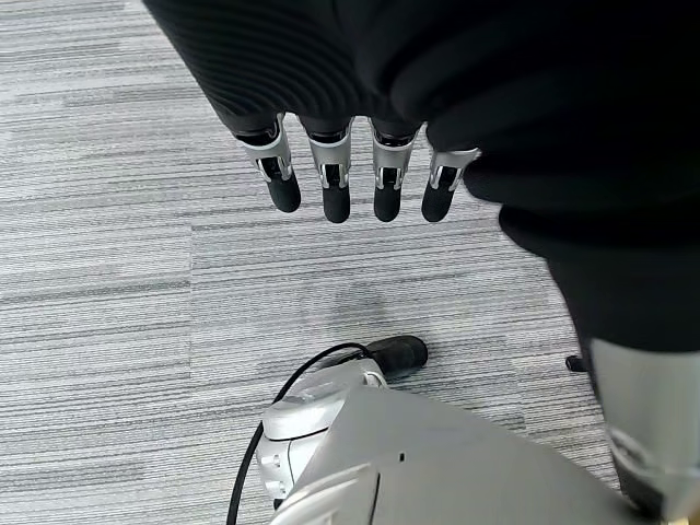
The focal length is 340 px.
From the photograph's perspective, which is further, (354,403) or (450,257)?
(450,257)

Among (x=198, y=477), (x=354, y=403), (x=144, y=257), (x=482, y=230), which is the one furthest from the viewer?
(x=482, y=230)

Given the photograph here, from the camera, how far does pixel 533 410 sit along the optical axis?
0.604 meters

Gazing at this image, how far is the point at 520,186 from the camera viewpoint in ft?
0.209

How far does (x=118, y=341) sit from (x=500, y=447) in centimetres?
64.0

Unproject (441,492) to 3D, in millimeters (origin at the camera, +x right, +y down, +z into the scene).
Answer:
(27, 68, 110)

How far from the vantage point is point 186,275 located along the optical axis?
2.007ft

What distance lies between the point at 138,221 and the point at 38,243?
17.0 cm

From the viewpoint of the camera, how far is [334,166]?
0.158m

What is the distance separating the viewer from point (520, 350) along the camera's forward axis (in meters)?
0.630

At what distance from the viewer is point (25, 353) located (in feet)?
1.844

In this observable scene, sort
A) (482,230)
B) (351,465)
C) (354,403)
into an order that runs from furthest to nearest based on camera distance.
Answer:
1. (482,230)
2. (354,403)
3. (351,465)

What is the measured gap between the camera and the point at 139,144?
667 millimetres

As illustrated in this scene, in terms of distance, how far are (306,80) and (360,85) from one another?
12 mm

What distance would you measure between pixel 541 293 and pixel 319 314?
428mm

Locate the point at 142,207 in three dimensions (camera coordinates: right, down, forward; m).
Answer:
(-0.397, -0.139, 0.637)

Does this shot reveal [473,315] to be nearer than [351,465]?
No

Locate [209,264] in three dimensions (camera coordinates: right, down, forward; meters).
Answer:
(-0.267, -0.033, 0.619)

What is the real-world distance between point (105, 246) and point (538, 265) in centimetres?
81.1

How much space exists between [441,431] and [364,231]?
1.735 ft

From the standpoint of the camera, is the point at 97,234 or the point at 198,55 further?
the point at 97,234

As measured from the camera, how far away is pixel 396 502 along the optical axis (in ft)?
0.364

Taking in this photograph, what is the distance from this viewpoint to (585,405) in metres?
0.615
